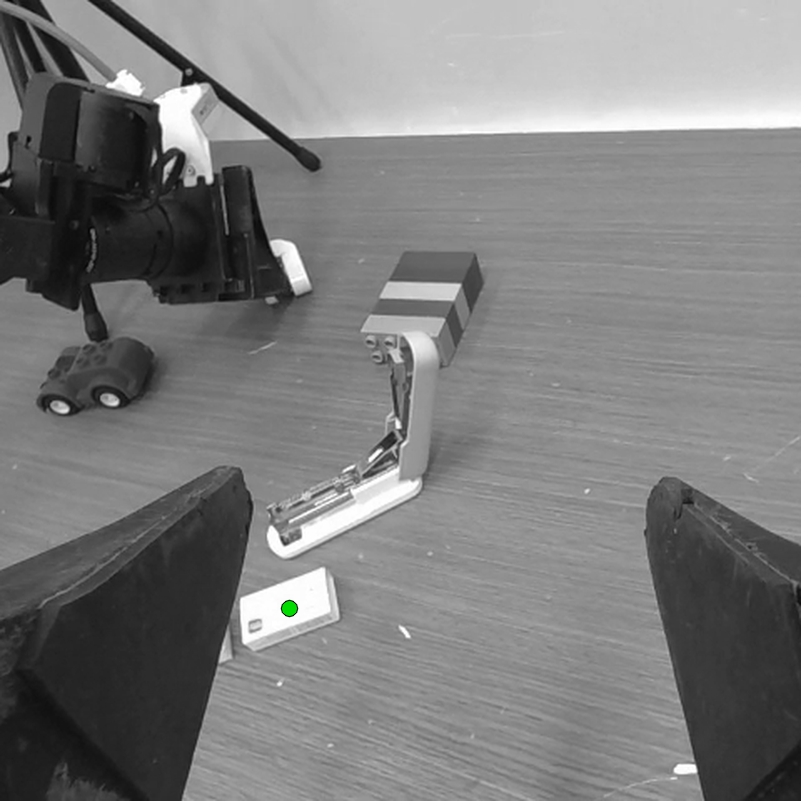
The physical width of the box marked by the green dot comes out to 32 mm.
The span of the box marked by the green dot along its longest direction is 58 mm.
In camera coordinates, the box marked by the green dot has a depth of 420 mm.
